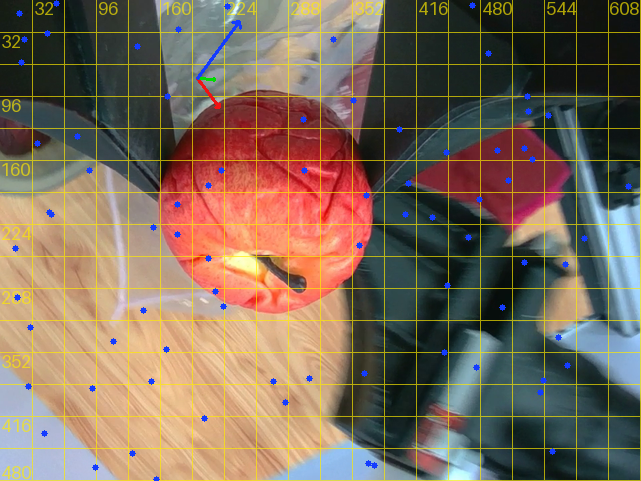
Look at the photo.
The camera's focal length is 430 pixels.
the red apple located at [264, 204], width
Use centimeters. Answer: The breadth of the red apple located at [264, 204] is about 5.9 centimeters.
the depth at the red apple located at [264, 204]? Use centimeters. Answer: The red apple located at [264, 204] lies at roughly 10.9 centimeters from the camera.
